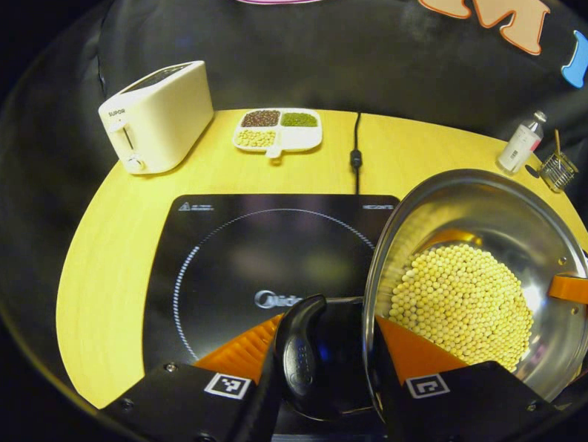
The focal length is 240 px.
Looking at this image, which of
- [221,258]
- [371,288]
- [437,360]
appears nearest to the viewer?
[437,360]

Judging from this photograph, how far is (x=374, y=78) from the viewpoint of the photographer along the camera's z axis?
398 millimetres

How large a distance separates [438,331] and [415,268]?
0.068 metres

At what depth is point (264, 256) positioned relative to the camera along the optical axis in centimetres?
21.8

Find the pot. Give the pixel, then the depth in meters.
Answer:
(486,244), 0.186 meters

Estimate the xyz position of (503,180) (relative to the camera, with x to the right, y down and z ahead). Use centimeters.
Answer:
(18.7, -4.2, 14.8)

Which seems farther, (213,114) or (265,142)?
(213,114)

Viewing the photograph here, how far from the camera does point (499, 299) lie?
155 millimetres

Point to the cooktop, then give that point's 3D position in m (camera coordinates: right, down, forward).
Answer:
(248,244), at (-0.044, 0.025, 0.227)

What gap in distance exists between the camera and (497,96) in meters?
0.328

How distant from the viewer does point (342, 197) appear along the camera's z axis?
0.855ft

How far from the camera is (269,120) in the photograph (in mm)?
420

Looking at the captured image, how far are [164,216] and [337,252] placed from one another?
24.5cm

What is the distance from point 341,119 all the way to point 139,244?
0.454m

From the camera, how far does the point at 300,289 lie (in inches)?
7.77

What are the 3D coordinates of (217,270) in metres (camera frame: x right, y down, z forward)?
(-0.073, 0.052, 0.210)

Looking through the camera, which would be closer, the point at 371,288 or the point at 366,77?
the point at 371,288

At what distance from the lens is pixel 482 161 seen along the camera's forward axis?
15.12 inches

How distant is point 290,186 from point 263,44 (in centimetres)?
35.5
